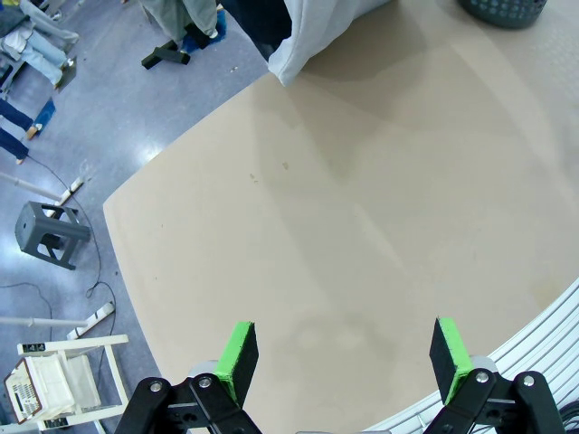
[request] Give me the range from the camera to the spot at pixel x=81, y=42.
[reply] 2.37m.
[request] The spot at pixel x=86, y=70 is how far from the camera?
[reply] 2.18m.
[request] Is it the spot at pixel x=335, y=419 or the spot at pixel x=224, y=152 that's farther from the camera?
[reply] The spot at pixel x=224, y=152.
[request] I want to know how far the spot at pixel x=428, y=315 is from the camera.
[reply] 0.40m.
[request] Please determine whether the spot at pixel x=61, y=170 is closer to the camera than the spot at pixel x=94, y=382.
[reply] No.
[request] what's the real distance the spot at pixel x=428, y=315 to the spot at pixel x=94, y=382
[reply] 1.95m.
